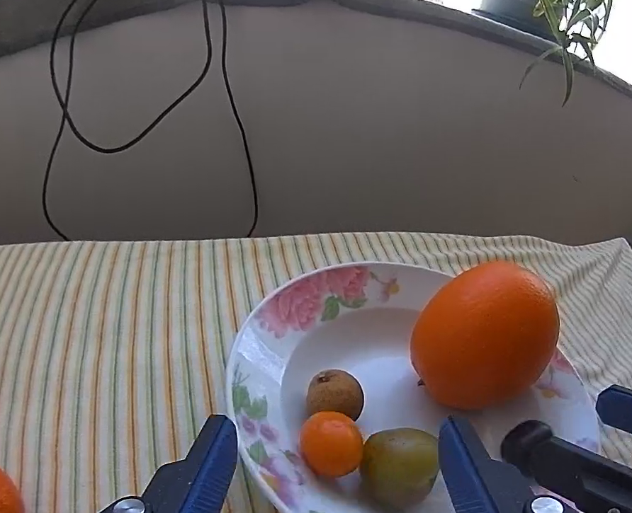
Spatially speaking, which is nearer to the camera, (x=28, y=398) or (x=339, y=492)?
(x=339, y=492)

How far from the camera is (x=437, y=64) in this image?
0.44m

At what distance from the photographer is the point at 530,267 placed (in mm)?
331

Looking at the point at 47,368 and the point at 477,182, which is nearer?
the point at 47,368

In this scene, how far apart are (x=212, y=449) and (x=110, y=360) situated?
0.13 metres

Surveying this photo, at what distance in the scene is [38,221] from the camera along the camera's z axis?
426 mm

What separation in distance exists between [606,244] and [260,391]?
0.40 metres

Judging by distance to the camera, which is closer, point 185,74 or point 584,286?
point 584,286

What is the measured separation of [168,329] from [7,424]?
101mm

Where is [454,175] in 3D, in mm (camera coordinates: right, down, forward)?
(176, -107, 535)

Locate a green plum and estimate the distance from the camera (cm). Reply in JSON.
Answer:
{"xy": [400, 466], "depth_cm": 14.4}

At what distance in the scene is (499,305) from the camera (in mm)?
171

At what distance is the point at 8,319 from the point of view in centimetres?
20.4

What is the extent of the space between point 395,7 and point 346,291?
33.3 cm

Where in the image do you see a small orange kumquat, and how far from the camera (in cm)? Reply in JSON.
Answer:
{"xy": [331, 444], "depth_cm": 14.7}

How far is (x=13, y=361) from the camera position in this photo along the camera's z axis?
0.18 metres

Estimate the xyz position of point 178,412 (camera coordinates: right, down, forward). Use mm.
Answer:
(-63, 69, 181)

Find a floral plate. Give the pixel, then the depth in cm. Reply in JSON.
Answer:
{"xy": [275, 330], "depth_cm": 19.8}

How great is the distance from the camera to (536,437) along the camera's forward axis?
0.14m

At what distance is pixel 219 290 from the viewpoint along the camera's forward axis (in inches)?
9.96
